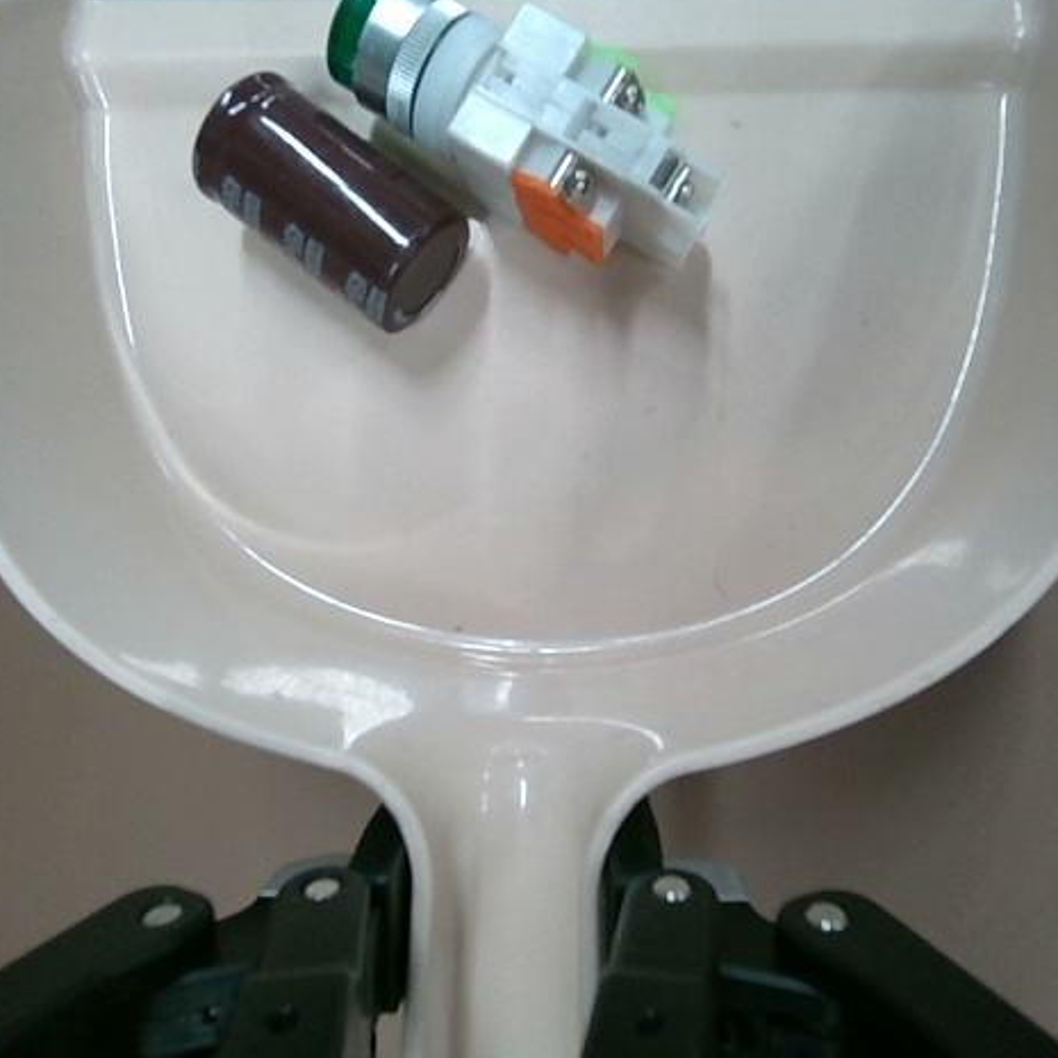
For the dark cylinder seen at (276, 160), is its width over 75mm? no
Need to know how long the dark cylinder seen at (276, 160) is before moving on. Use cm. It measures roughly 6.4cm.
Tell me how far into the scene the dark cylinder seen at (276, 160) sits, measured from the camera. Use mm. About 194mm.
